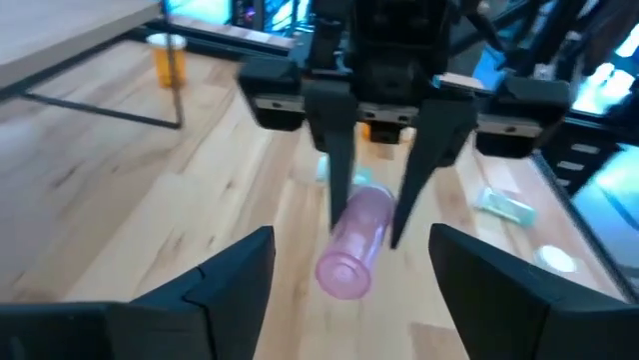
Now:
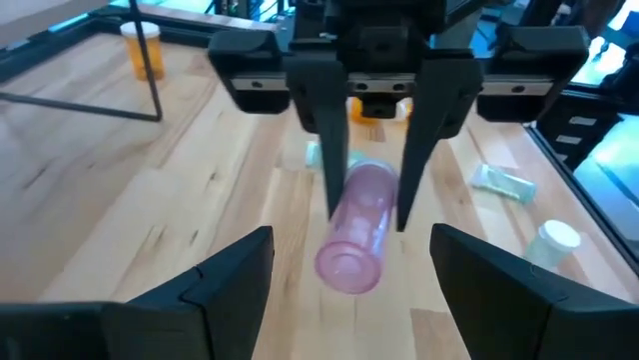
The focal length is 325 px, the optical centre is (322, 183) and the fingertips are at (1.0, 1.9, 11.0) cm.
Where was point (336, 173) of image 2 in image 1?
[340, 192]
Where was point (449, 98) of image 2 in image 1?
[446, 134]
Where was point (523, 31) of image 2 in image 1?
[515, 81]
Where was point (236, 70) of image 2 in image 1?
[259, 91]
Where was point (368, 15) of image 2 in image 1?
[380, 55]
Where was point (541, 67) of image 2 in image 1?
[531, 113]
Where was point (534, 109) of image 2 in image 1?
[525, 148]
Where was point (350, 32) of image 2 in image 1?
[364, 68]
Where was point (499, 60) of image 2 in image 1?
[496, 102]
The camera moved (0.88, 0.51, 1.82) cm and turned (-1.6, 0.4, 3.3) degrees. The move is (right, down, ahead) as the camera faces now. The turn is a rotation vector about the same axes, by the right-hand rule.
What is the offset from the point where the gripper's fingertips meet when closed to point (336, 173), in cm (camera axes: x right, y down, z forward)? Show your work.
Match in image 1: (340, 192)
Lens distortion: small
Corrected for the turn = (340, 192) rotated by (1.6, -0.4, -3.3) degrees = (338, 182)
Parallax in y = 182 − 173 = 9 px, too small to triangulate
Depth by eye ≈ 14.8 cm
Right of the camera = (x − centre x) × depth ÷ focal length = (336 − 322) × 14.8 ÷ 325 = 0.6 cm
Down from the camera = (y − centre y) × depth ÷ focal length = (173 − 183) × 14.8 ÷ 325 = -0.5 cm
Offset = (right, down, depth) − fingertips = (0.6, -0.5, 14.8) − (1.0, 1.9, 11.0) = (-0.4, -2.4, 3.8) cm
Between the fingers? no
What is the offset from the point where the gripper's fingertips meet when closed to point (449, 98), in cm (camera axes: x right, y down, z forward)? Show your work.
Match in image 1: (446, 134)
Lens distortion: small
Corrected for the turn = (446, 134) rotated by (1.6, -0.4, -3.3) degrees = (441, 118)
Parallax in y = 118 − 98 = 20 px
Pixels from centre = 118 − 183 = -65 px
Depth = (focal length × move down − pixels from centre × move ahead) ÷ parallax = (325 × 0.51 − (-65) × 1.82) ÷ 20 = (165.75 − (-118.3)) ÷ 20 = 284.05 ÷ 20 = 14.2 cm
Right of the camera = (x − centre x) × depth ÷ focal length = (449 − 322) × 14.2 ÷ 325 = 5.5 cm
Down from the camera = (y − centre y) × depth ÷ focal length = (98 − 183) × 14.2 ÷ 325 = -3.7 cm
Offset = (right, down, depth) − fingertips = (5.5, -3.7, 14.2) − (1.0, 1.9, 11.0) = (4.5, -5.6, 3.2) cm
Between the fingers? no
